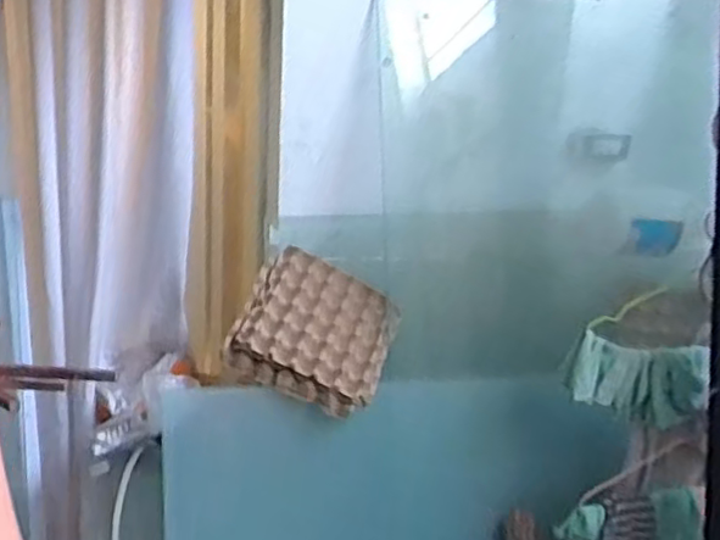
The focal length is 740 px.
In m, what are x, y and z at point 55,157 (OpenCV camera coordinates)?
(-0.732, -0.271, 1.667)

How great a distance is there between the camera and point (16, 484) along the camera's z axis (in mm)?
1818

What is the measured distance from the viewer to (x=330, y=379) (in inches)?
61.29

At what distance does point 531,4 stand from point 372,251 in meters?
0.673

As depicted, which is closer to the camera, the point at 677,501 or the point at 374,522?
the point at 677,501

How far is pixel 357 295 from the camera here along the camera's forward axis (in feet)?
5.607

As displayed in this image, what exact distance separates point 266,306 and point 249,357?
121mm

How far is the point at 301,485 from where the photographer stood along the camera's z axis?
6.510ft

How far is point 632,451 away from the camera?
1.594 metres

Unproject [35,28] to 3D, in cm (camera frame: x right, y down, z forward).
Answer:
(-75.7, -57.0, 160.6)

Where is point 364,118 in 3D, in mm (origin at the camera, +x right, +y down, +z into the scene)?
(-3, -339, 1706)

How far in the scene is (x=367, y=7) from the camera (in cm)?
165.4

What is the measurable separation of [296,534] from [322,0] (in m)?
1.303

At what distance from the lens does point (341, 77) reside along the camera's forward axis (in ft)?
5.518

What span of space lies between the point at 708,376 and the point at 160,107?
4.000 feet

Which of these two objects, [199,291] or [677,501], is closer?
[677,501]

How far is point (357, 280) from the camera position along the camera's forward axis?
1728 millimetres

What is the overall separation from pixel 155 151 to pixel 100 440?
69.1cm

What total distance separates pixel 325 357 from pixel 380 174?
42.3 centimetres

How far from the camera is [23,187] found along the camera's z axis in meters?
1.701
